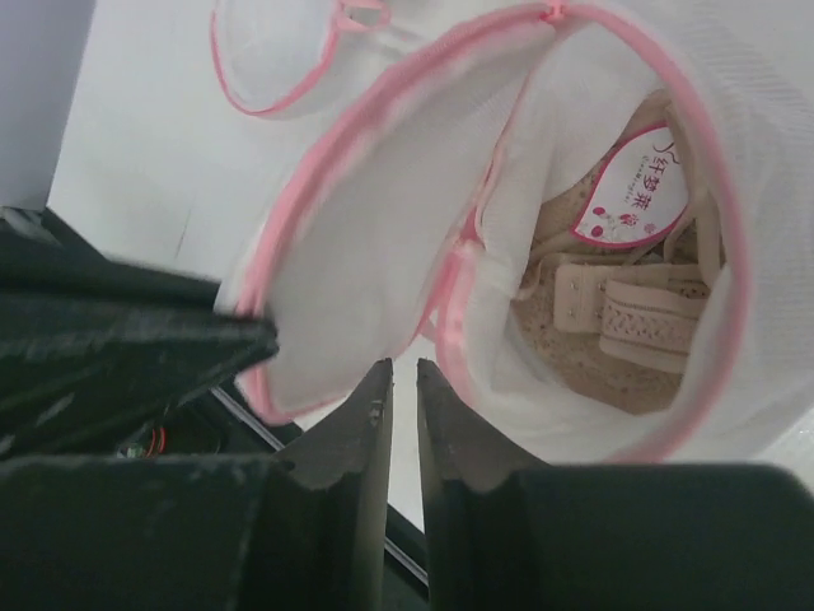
Is the laundry bag near (281, 54) left or right of the robot hand?
Answer: Left, that's it.
For this image, determine the depth of the laundry bag near (281, 54). Measure in centimetres.
Answer: The camera is 34.7 centimetres from the laundry bag near (281, 54).
